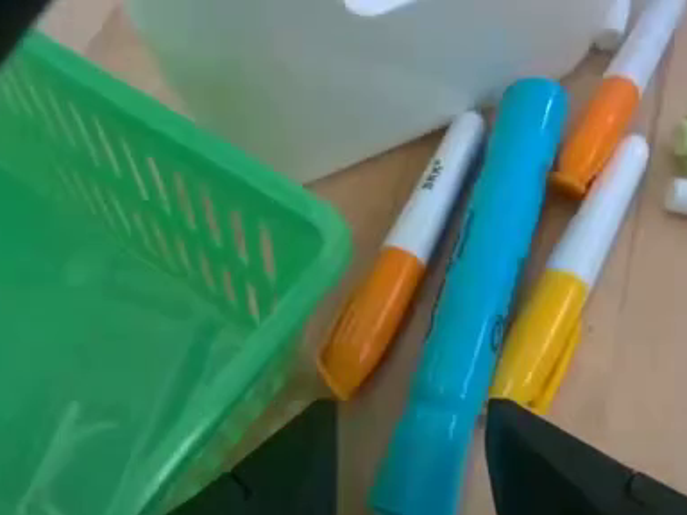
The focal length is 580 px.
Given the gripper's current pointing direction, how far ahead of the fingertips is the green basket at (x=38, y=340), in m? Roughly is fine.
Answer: The green basket at (x=38, y=340): 0.04 m.
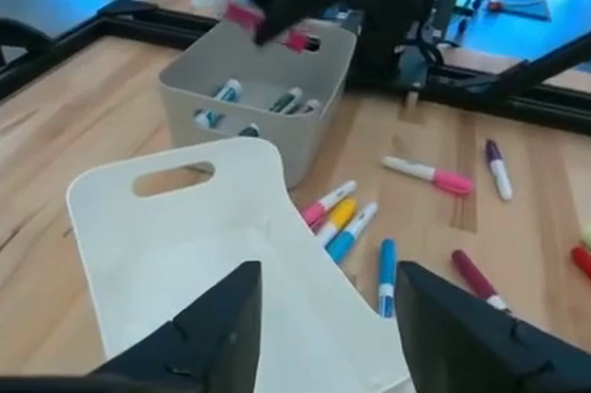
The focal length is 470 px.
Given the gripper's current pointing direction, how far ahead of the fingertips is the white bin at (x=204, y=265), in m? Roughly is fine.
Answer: The white bin at (x=204, y=265): 0.21 m.
